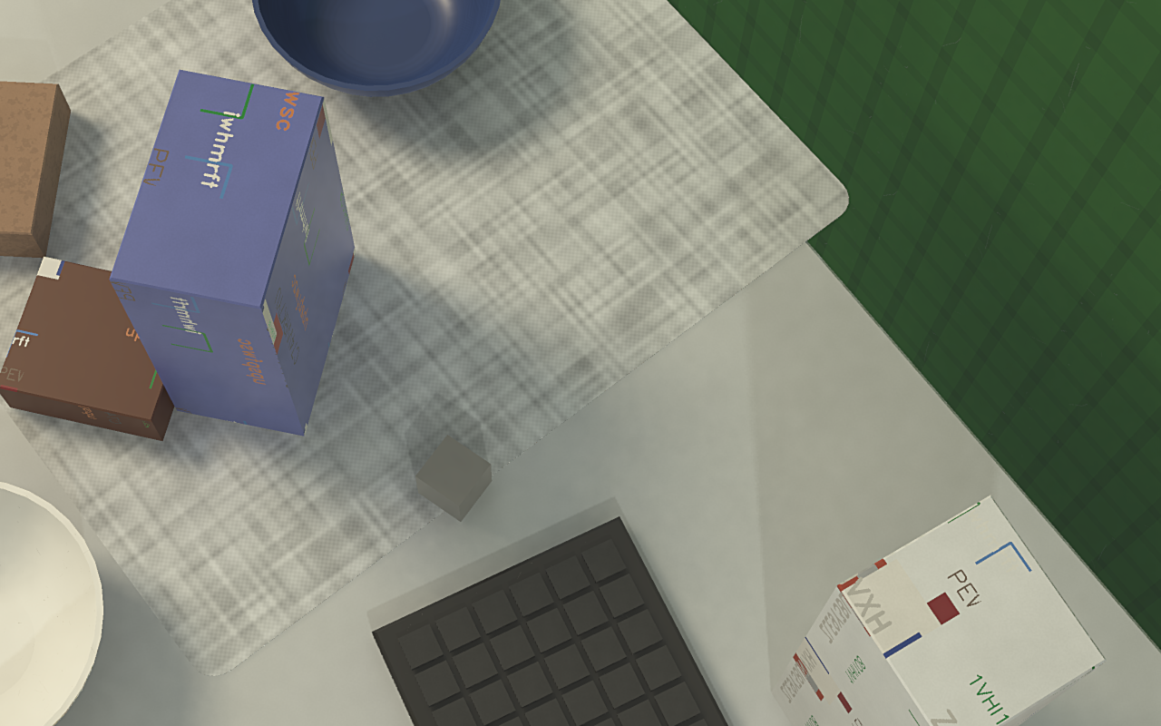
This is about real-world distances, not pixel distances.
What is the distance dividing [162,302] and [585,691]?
0.854 ft

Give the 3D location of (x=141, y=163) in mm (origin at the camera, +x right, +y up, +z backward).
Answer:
(-230, 105, -933)

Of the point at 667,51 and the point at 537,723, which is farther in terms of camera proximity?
the point at 667,51

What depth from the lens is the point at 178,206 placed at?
0.751 meters

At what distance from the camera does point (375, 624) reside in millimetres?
844

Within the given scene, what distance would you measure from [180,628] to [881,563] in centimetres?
35.5

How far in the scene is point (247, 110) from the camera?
2.523ft

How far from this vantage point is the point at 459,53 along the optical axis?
3.086ft

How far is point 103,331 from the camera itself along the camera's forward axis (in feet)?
2.839

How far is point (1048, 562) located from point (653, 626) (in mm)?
198

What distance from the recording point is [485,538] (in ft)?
2.827

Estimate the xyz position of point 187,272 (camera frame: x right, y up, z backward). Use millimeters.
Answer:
(-164, 38, -739)

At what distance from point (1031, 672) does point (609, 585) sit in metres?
0.243

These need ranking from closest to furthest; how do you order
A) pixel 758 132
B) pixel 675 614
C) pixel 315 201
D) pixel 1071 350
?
pixel 315 201
pixel 675 614
pixel 758 132
pixel 1071 350

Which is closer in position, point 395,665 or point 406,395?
point 395,665

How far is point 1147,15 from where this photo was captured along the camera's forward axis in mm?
1078

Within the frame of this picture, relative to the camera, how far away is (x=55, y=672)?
0.822 metres

